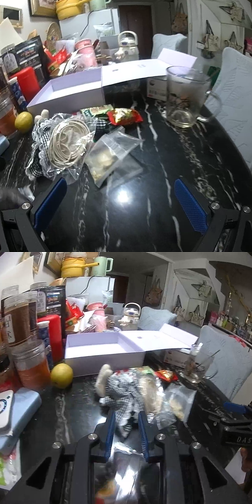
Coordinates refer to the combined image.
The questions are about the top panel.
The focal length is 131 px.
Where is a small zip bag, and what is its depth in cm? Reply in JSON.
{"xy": [110, 155], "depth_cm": 18.5}
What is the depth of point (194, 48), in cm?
137.1
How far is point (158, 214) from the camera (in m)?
0.142
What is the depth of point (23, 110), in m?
0.335
